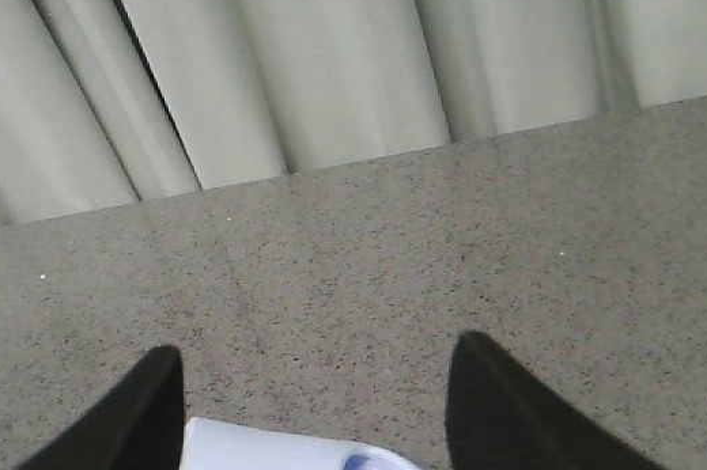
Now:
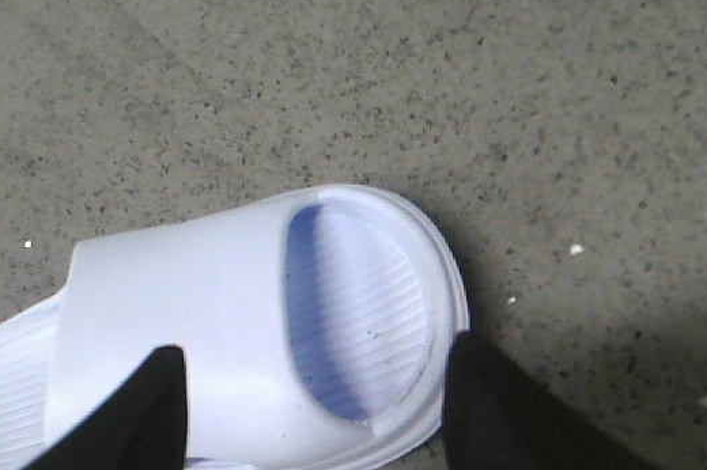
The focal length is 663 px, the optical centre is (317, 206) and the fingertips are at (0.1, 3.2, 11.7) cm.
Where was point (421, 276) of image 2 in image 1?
out of view
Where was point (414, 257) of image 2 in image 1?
out of view
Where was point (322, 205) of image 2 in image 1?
[369, 458]
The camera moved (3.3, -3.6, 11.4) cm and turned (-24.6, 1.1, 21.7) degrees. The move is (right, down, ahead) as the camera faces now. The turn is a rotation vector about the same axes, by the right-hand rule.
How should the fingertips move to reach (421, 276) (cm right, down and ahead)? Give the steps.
Match in image 1: out of view, so can't triangulate
Depth by eye ≈ 19.7 cm
Right of the camera = (x - centre x) * depth / focal length = (421 - 317) * 19.7 / 663 = 3.1 cm
Down from the camera = (y - centre y) * depth / focal length = (276 - 206) * 19.7 / 663 = 2.1 cm
Offset = (right, down, depth) - fingertips = (3.1, 2.1, 19.7) - (0.1, 3.2, 11.7) = (3.0, -1.1, 8.0) cm
Between the fingers? no
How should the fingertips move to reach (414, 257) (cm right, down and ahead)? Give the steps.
Match in image 1: out of view, so can't triangulate
Depth by eye ≈ 20.0 cm
Right of the camera = (x - centre x) * depth / focal length = (414 - 317) * 20.0 / 663 = 2.9 cm
Down from the camera = (y - centre y) * depth / focal length = (257 - 206) * 20.0 / 663 = 1.5 cm
Offset = (right, down, depth) - fingertips = (2.9, 1.5, 20.0) - (0.1, 3.2, 11.7) = (2.8, -1.7, 8.3) cm
Between the fingers? no
